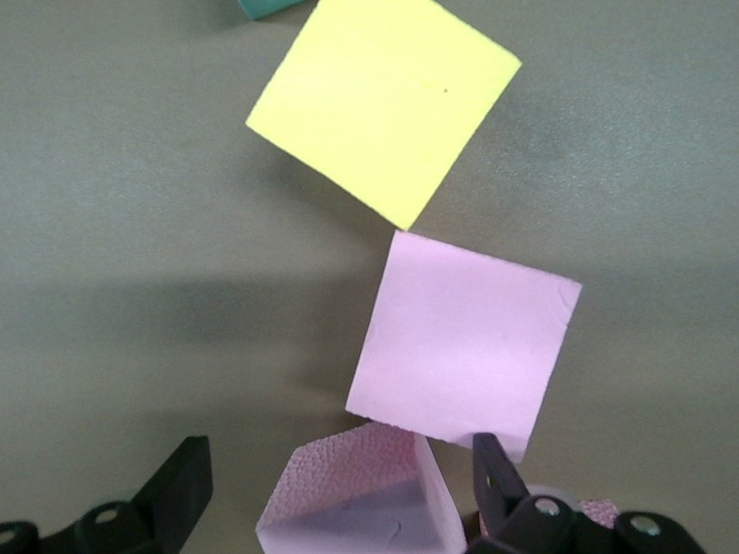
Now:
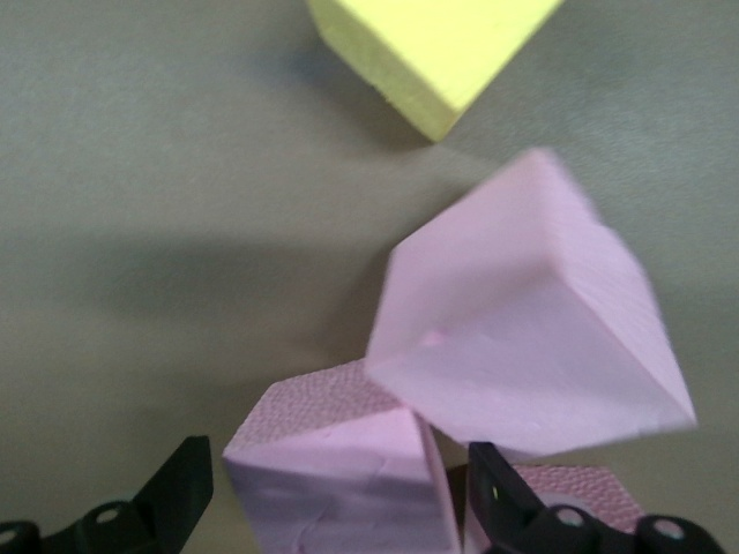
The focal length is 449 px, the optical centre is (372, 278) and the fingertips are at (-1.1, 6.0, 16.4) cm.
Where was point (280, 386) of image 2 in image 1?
[303, 451]
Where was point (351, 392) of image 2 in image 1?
[367, 459]
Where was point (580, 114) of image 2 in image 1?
[529, 185]
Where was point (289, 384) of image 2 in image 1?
[311, 450]
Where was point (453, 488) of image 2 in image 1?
[470, 534]
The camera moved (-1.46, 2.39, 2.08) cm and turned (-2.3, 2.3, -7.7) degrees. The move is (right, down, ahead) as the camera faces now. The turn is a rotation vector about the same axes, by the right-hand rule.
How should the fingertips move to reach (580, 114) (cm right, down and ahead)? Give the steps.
Same point in image 1: (529, 185)
Lens distortion: small
Without the rotation = (529, 185) rotated by (2.3, -2.3, 7.7) degrees = (522, 188)
Disparity in y = 188 - 114 = 74 px
Pixels from centre = 188 - 278 = -90 px
Depth = (focal length × move down - pixels from centre × move ahead) / disparity = (449 × 2.39 - (-90) × 2.08) / 74 = (1073.11 - (-187.2)) / 74 = 1260.31 / 74 = 17.0 cm
Right of the camera ≈ 8.0 cm
Down from the camera ≈ -6.3 cm
From the fingertips = (right, down, depth) - fingertips = (8.0, -6.3, 17.0) - (-1.1, 6.0, 16.4) = (9.1, -12.3, 0.6) cm
If I closed now, would that point be between the fingertips? no
